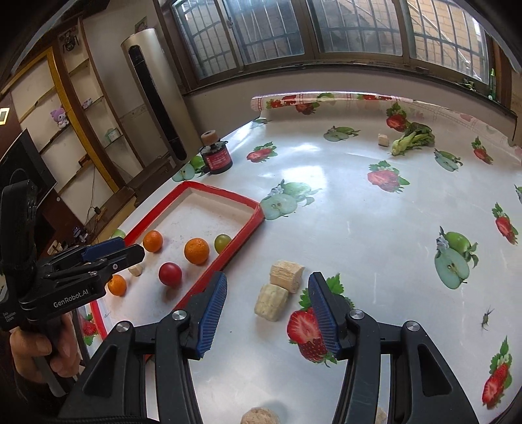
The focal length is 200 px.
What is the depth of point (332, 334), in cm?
7.2
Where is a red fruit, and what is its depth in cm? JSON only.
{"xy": [303, 327], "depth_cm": 17.8}
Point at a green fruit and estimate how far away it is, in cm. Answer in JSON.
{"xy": [222, 240], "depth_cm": 24.8}
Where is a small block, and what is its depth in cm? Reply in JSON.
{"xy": [383, 139], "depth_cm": 33.9}
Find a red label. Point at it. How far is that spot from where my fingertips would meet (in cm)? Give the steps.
Where the fingertips would meet: at (267, 279), depth ≈ 12.9 cm
Red label: at (216, 161), depth ≈ 39.5 cm
Forward = object depth - fingertip depth = 39.5 - 12.9 = 26.6 cm
Right of the fingertips ≈ -10.5 cm
Down from the fingertips ≈ -16.8 cm
Distance = √(forward² + right² + down²) = √(26.6² + (-10.5)² + (-16.8)²) = 33.2 cm
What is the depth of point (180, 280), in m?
0.25
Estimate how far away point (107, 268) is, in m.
0.12
